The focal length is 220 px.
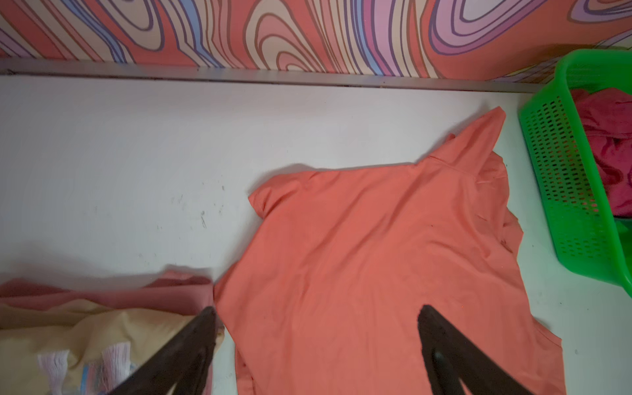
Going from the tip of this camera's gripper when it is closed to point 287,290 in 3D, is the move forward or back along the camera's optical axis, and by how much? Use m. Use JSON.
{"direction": "forward", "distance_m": 0.221}

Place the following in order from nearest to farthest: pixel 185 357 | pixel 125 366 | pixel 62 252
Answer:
pixel 185 357
pixel 125 366
pixel 62 252

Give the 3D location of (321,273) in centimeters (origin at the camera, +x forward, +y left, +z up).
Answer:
(33.1, -0.6, -11.0)

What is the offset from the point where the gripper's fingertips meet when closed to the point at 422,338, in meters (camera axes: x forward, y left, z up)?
(-0.003, -0.044, -0.005)

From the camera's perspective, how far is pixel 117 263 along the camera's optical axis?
29.0 cm

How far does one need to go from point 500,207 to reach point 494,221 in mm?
26

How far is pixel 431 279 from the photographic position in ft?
1.153

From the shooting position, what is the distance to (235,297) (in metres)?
0.293

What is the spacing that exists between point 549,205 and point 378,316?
0.364 meters

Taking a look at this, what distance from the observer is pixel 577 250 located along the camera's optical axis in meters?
0.360

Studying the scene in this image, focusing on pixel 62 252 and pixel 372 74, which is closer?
pixel 62 252

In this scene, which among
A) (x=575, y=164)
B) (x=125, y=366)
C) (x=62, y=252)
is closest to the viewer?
(x=125, y=366)

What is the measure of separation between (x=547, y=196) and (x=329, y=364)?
0.463m

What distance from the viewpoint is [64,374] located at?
0.701 ft

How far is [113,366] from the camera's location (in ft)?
0.755

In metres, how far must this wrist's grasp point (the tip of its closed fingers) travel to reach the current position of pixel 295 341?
0.258

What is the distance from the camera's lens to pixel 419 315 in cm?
9.4

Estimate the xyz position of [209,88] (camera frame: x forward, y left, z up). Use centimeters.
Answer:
(35.3, 17.2, 15.8)

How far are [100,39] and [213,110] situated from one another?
0.560ft

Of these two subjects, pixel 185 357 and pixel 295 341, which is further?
pixel 295 341

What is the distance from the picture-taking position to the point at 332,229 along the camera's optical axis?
34.4cm

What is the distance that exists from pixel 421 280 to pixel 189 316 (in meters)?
0.326

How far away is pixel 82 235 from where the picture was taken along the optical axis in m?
0.290

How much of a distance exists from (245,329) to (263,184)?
18.4 cm

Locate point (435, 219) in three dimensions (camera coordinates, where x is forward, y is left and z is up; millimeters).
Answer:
(375, -200, -39)

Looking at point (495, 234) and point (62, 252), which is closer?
point (62, 252)

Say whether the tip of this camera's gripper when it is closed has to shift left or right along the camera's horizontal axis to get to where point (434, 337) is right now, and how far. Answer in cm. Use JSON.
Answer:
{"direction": "right", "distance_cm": 4.4}
